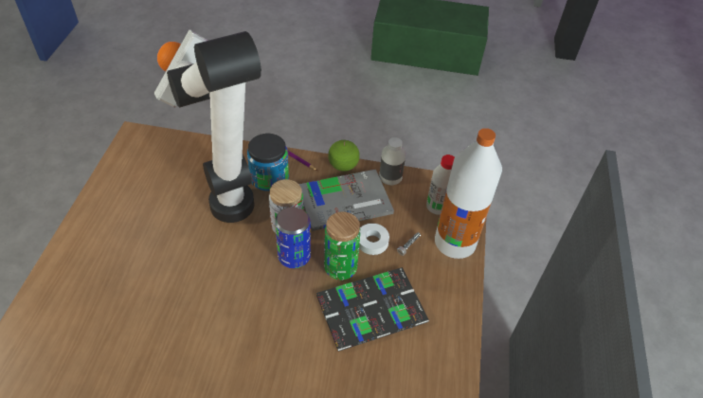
Q1. Range to the jar at (267, 160), in cm? No need to be exact.
A1. ~128 cm

Q2. Estimate how far from the lens the bottle at (468, 196) is. I need it in cm. No need to be exact.
A2. ~112 cm

Q3. Compare the depth of the can at (293, 237) and point (149, 65). Which is farther?
A3. point (149, 65)

Q4. Depth difference? point (635, 236) vs. point (165, 94). I need it in cm. No need to be exact.
A4. ~97 cm

